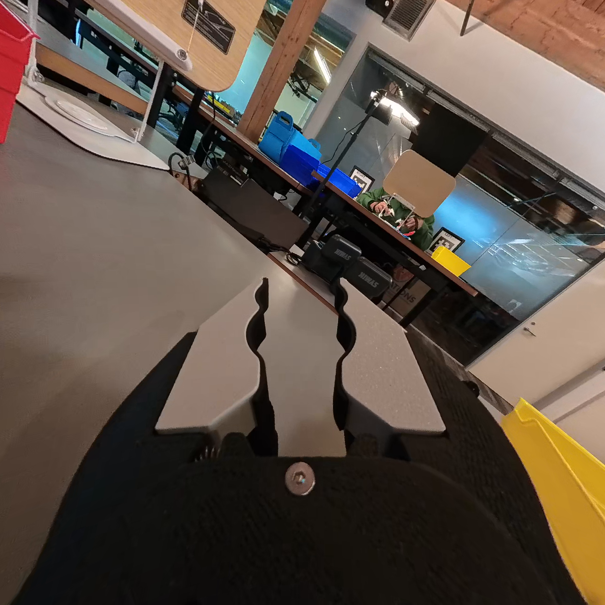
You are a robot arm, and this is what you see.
Prompt: Where along the depth axis is the surface at (216,51), counting from the camera?
Response: Approx. 0.40 metres.

Prompt: Where along the depth axis is the surface at (599,205), counting from the camera?
Response: Approx. 2.80 metres.

Prompt: Where along the depth axis is the surface at (545,280), counting from the camera?
Response: Approx. 3.11 metres.

Prompt: Where along the depth axis is the surface at (331,359), counting from the camera?
Response: Approx. 0.29 metres.

Prompt: Where along the depth axis is the surface at (398,488), counting from the camera?
Response: Approx. 0.05 metres.

Prompt: Where along the depth axis is the surface at (338,128), counting from the camera?
Response: Approx. 3.54 metres.

Prompt: Estimate how far the surface at (545,280) lies from the surface at (398,488) in the physical scene.
Response: Approx. 4.26 metres.

Prompt: If you measured straight from the surface at (338,128) to the surface at (599,205) with a ruler, what would you get?
Response: Approx. 3.17 metres.

